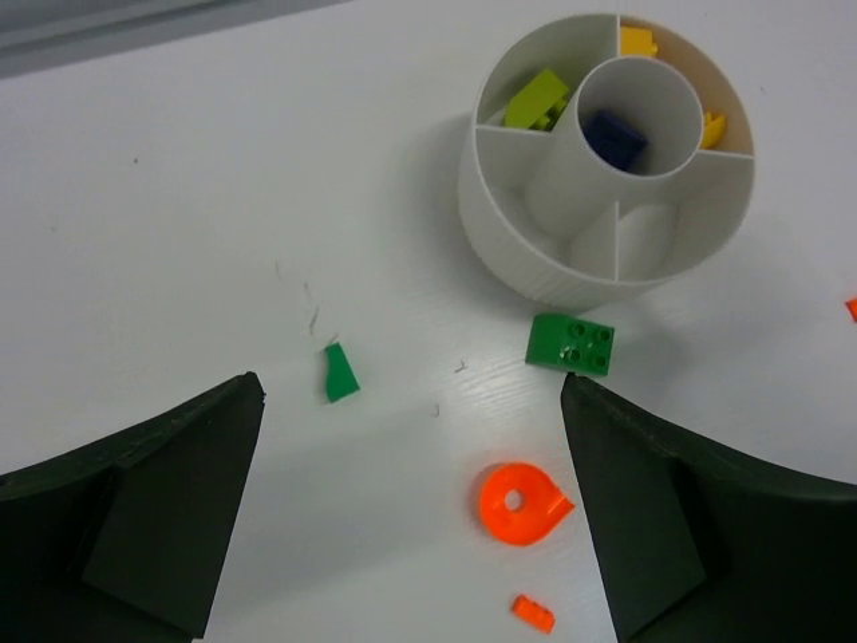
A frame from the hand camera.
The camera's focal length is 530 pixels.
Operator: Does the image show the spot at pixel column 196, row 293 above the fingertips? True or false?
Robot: True.
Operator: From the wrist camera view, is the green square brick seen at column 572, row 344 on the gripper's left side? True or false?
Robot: False.
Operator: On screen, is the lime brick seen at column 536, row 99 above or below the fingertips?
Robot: Above.
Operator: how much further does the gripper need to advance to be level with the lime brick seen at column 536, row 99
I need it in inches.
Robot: Around 8.2 in.
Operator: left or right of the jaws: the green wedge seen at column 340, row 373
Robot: Left.
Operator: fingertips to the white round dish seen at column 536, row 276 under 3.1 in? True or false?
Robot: False.
